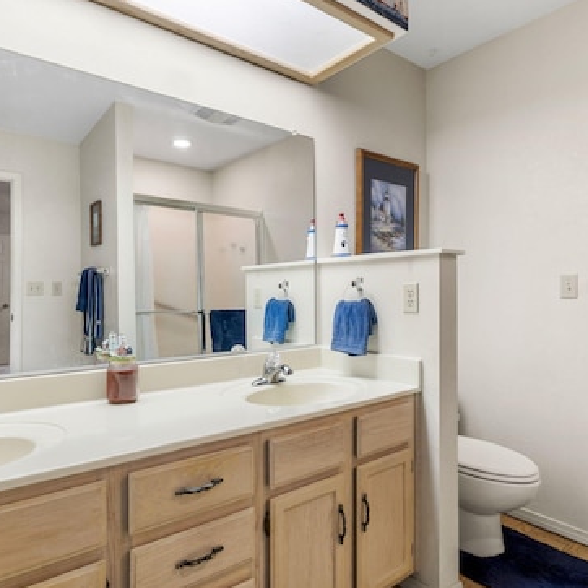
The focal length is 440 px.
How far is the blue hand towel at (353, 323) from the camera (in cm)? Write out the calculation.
Endpoints: (353, 299), (353, 356)
Real size ≈ 23.1 cm
Apparent size = 356 − 299 = 57 px
Depth = focal length × real size / apparent size = 440 × 23.1 / 57 = 178.3 cm
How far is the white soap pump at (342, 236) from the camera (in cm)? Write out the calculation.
Endpoints: (340, 212), (343, 256)
Real size ≈ 20.7 cm
Apparent size = √((343 − 340)² + (256 − 212)²) = 44 px
Depth = focal length × real size / apparent size = 440 × 20.7 / 44 = 207.0 cm
